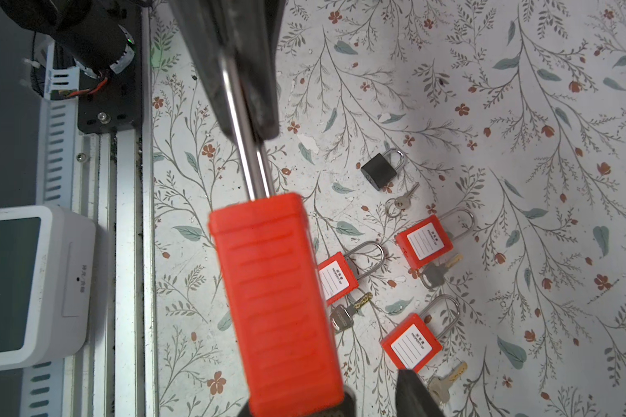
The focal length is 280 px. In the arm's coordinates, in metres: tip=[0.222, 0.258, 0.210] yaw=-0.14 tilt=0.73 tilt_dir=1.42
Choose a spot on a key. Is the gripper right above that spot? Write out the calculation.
Key: pixel (439, 386)
Spot straight below the gripper: (338, 384)
Error right in the image ≈ 0.100 m
Error up in the image ≈ -0.048 m
Image right, in the arm's axes = (cos(yaw), sin(yaw)) = (cos(-0.14), sin(-0.14)) = (0.990, -0.140)
Image up, in the arm's axes = (-sin(yaw), cos(yaw)) = (0.140, 0.990)
Move = error right * image right + error up * image up = 0.100 * (0.990, -0.140) + (-0.048) * (0.140, 0.990) = (0.092, -0.062) m
New position = tip + move = (0.222, 0.258) + (0.092, -0.062) = (0.314, 0.196) m
Length of the move = sqrt(0.092^2 + (-0.062)^2) = 0.111 m
Lined up (within 0.02 m)? 0.111 >= 0.02, so no
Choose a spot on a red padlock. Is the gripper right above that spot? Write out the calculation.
Red padlock: pixel (411, 344)
Spot straight below the gripper: (338, 384)
Error right in the image ≈ 0.071 m
Error up in the image ≈ -0.009 m (measured parallel to the ground, though from here the point appears above the landing spot)
Image right, in the arm's axes = (cos(yaw), sin(yaw)) = (cos(-0.14), sin(-0.14)) = (0.990, -0.140)
Image up, in the arm's axes = (-sin(yaw), cos(yaw)) = (0.140, 0.990)
Move = error right * image right + error up * image up = 0.071 * (0.990, -0.140) + (-0.009) * (0.140, 0.990) = (0.069, -0.019) m
New position = tip + move = (0.222, 0.258) + (0.069, -0.019) = (0.291, 0.239) m
Length of the move = sqrt(0.069^2 + (-0.019)^2) = 0.072 m
Lined up (within 0.02 m)? 0.072 >= 0.02, so no
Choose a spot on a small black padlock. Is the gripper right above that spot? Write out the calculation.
Small black padlock: pixel (378, 171)
Spot straight below the gripper: (338, 384)
Error right in the image ≈ 0.047 m
Error up in the image ≈ 0.161 m
Image right, in the arm's axes = (cos(yaw), sin(yaw)) = (cos(-0.14), sin(-0.14)) = (0.990, -0.140)
Image up, in the arm's axes = (-sin(yaw), cos(yaw)) = (0.140, 0.990)
Move = error right * image right + error up * image up = 0.047 * (0.990, -0.140) + 0.161 * (0.140, 0.990) = (0.069, 0.153) m
New position = tip + move = (0.222, 0.258) + (0.069, 0.153) = (0.291, 0.411) m
Length of the move = sqrt(0.069^2 + 0.153^2) = 0.168 m
Lined up (within 0.02 m)? 0.168 >= 0.02, so no
